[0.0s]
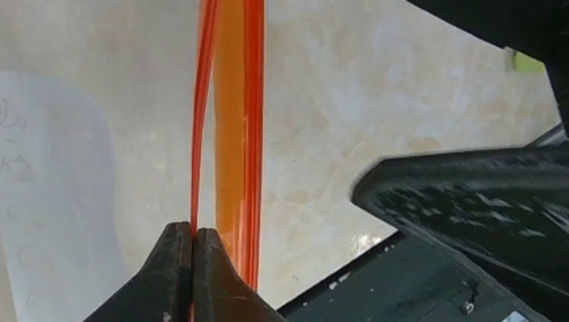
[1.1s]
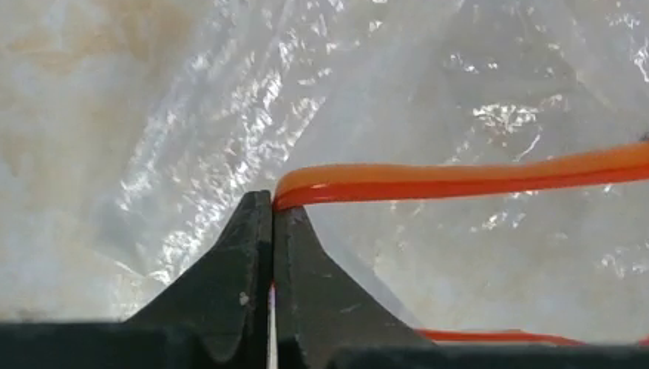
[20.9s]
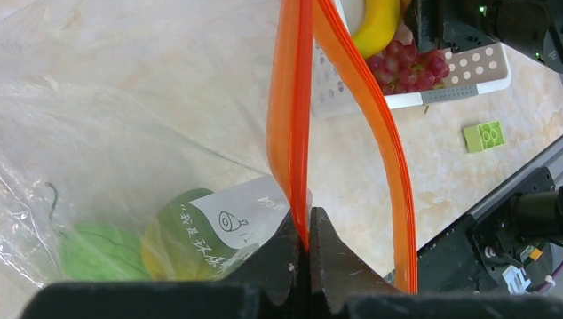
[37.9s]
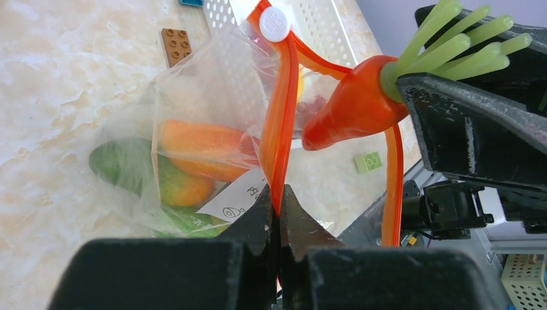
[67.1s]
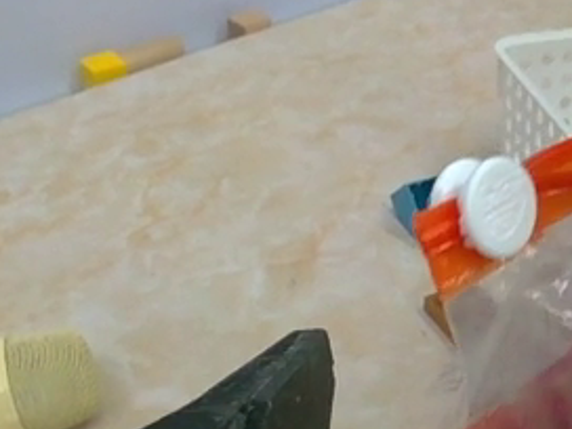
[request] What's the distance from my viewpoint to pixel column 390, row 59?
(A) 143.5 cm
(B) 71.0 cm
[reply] B
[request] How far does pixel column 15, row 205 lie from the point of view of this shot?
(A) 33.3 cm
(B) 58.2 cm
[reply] B
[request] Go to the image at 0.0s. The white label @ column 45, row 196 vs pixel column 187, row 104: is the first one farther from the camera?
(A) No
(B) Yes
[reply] A
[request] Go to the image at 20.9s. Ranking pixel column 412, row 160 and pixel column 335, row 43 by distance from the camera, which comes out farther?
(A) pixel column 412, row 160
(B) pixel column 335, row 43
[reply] A
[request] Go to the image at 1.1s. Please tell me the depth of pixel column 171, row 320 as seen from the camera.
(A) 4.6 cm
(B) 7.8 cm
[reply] B
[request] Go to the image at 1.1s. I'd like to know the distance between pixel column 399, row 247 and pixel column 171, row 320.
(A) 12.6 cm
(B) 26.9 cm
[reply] B
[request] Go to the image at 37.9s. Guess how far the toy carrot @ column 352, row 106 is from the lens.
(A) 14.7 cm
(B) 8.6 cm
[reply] A
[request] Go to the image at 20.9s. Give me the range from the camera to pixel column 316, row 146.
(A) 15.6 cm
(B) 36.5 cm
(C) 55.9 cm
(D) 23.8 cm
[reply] B
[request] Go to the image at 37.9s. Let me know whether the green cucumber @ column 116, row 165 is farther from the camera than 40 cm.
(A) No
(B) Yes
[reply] A
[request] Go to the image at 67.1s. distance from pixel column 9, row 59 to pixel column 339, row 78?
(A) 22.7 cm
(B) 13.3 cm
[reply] A
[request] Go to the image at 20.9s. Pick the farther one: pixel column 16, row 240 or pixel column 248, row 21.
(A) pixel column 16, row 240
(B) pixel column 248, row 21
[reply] B
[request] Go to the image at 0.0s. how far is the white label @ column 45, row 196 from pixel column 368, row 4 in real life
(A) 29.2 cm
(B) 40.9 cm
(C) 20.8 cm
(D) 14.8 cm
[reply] C
